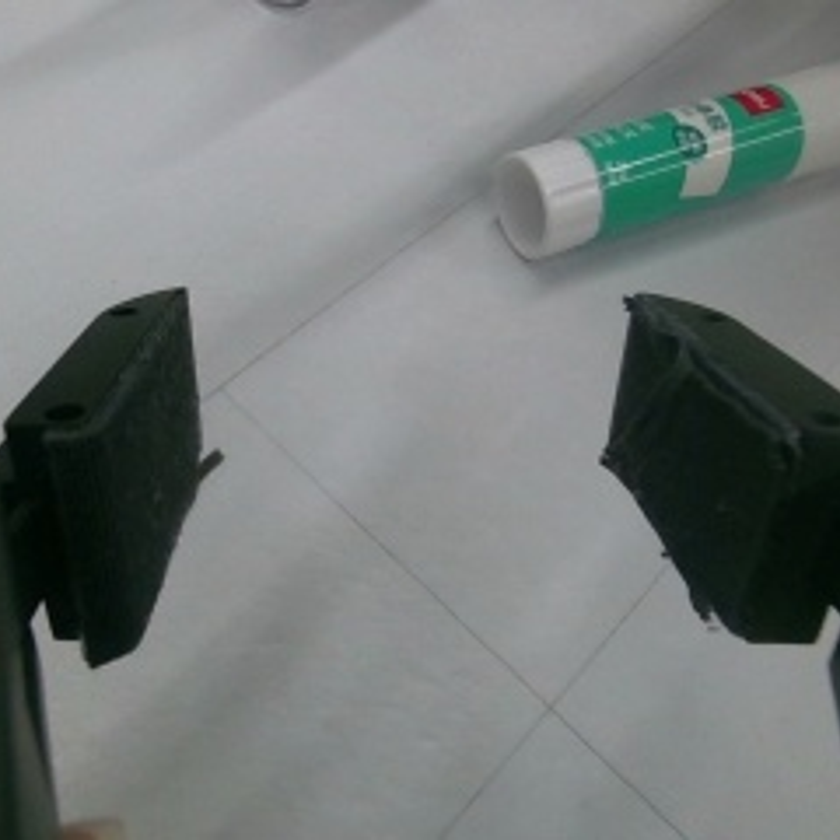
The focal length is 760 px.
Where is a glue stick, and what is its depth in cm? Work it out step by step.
Pixel: (586, 187)
Edges: (678, 110), (704, 204)
Apparent size = √((704 - 678)² + (204 - 110)²) = 98 px
Actual size ≈ 2.3 cm
Distance = focal length · actual size / apparent size = 760 · 2.3 / 98 = 17.8 cm
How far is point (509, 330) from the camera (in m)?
0.176
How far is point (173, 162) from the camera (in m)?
0.200
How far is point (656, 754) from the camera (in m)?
0.132
